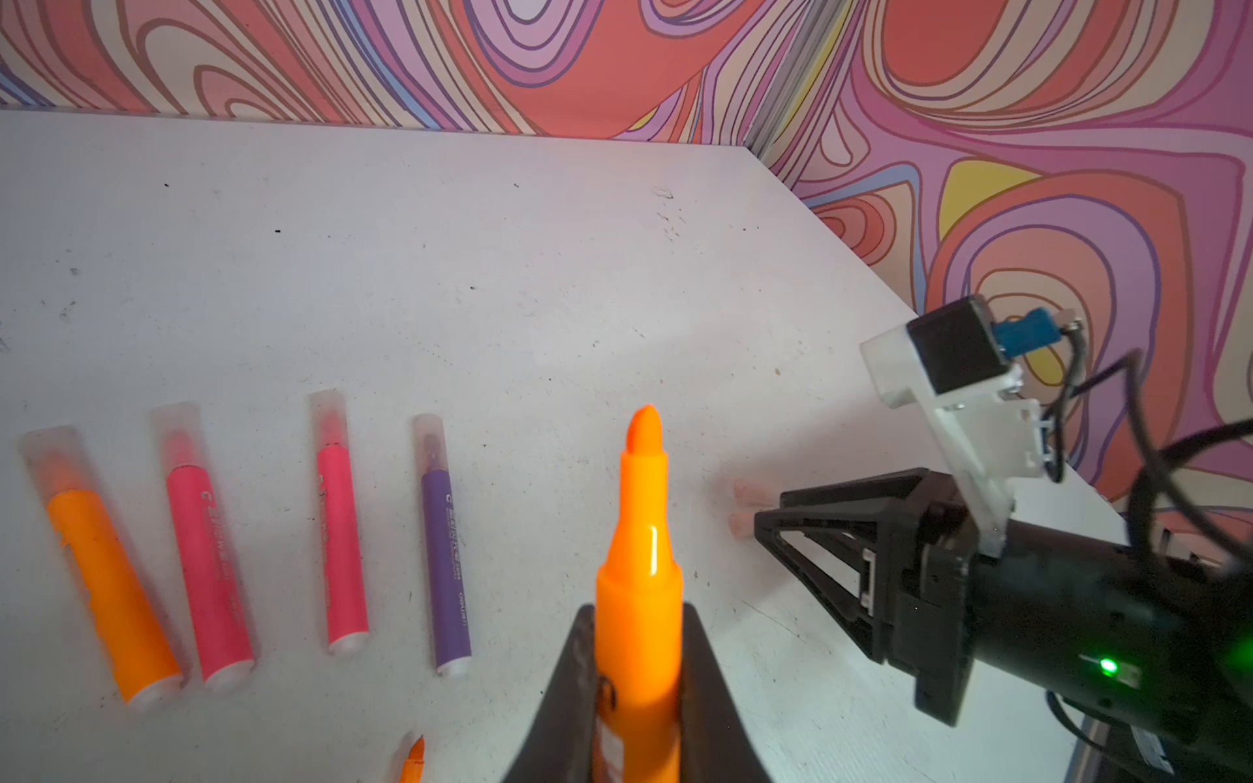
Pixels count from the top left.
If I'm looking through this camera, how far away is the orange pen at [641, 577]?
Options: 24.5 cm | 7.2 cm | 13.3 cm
7.2 cm
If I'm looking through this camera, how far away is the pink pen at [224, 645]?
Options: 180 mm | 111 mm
180 mm
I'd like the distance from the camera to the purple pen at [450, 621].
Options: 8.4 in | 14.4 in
8.4 in
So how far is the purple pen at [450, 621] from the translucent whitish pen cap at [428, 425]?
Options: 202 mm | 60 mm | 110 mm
110 mm
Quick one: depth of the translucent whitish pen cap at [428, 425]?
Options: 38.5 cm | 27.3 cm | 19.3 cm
27.3 cm
